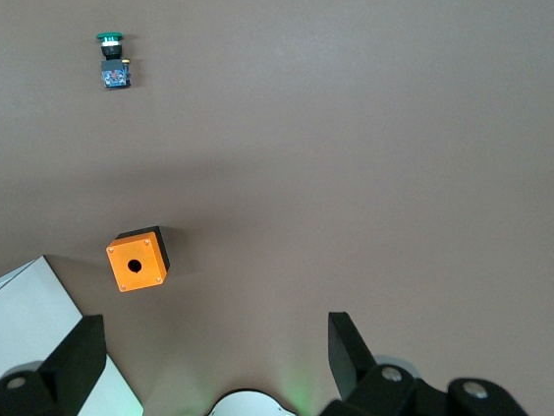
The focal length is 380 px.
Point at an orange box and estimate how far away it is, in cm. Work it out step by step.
Location: (138, 258)
Edges: (112, 266), (165, 252)
Size in pixels = sqrt((165 - 112)**2 + (266 - 252)**2) = 55 px
True size ~ 8.6 cm
Depth = focal length * true size / size in pixels = 380 * 8.6 / 55 = 59.4 cm
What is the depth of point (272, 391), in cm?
72.5
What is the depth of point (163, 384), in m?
0.724
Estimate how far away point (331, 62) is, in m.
0.587
